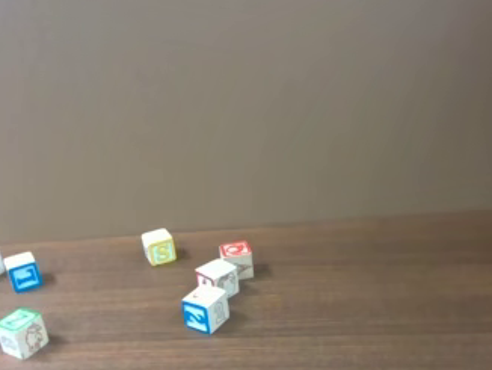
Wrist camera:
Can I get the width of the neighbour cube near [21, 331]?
approx. 0.040m
